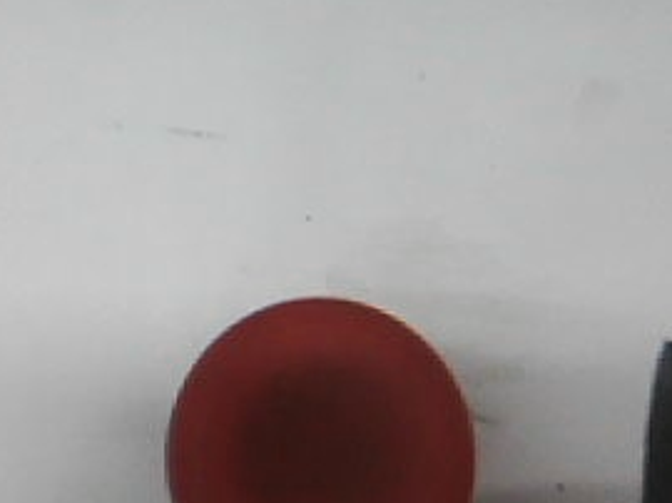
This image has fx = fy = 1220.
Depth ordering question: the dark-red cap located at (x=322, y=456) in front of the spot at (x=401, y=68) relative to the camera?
Yes.
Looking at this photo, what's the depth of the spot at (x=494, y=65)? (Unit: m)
Approximately 0.235 m.
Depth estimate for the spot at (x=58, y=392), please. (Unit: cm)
It's roughly 21.5 cm from the lens.
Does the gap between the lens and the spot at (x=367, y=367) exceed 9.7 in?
No.
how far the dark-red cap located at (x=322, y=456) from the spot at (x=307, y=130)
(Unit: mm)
~95 mm
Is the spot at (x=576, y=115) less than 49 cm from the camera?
Yes.
